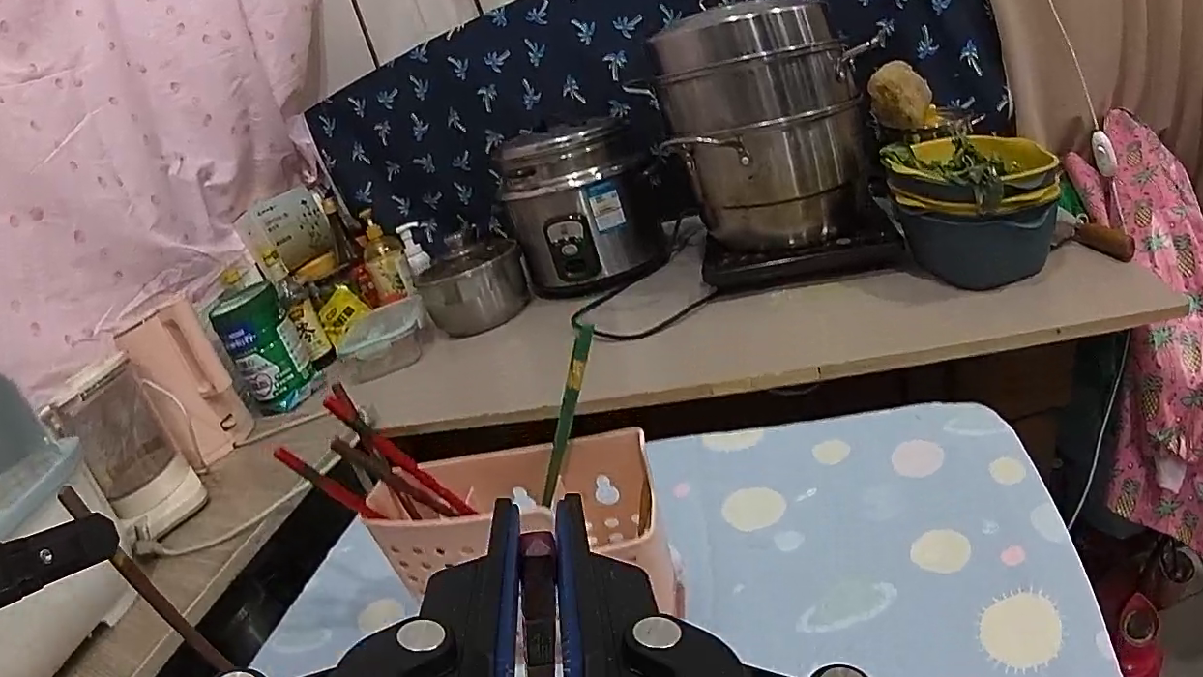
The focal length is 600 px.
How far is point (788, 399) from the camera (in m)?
0.59
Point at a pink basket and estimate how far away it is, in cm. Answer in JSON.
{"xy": [602, 469], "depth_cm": 38.5}
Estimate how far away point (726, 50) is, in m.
0.62
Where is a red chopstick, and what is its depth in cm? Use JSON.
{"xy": [291, 460], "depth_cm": 33.1}
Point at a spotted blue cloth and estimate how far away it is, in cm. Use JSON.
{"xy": [903, 547], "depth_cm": 36.5}
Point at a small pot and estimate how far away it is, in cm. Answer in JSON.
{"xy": [474, 290], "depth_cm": 94.7}
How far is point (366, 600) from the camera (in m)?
0.51
